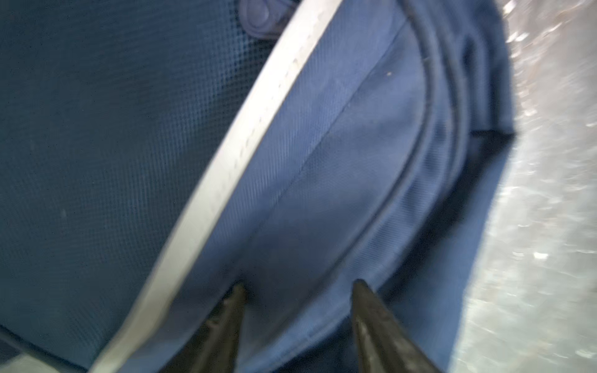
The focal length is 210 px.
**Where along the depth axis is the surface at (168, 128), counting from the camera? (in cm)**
The depth of the surface at (168, 128) is 7.5 centimetres.

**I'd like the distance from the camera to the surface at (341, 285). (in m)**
The surface at (341, 285) lies at roughly 0.101 metres from the camera.

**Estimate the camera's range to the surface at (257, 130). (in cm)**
The z-distance from the camera to the surface at (257, 130) is 7.3 centimetres.

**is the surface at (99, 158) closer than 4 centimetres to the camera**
No.

